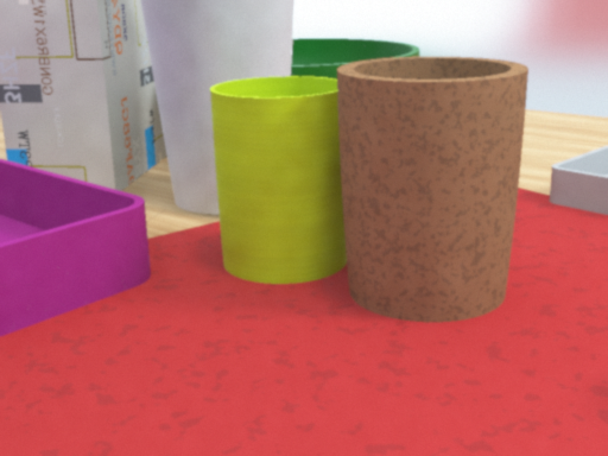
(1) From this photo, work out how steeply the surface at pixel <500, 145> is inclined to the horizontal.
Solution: 88°
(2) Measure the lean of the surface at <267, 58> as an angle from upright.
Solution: 5°
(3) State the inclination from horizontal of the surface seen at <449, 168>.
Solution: 88°
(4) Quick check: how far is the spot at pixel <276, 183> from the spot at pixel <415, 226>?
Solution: 5 centimetres
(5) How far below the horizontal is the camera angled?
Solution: 18°
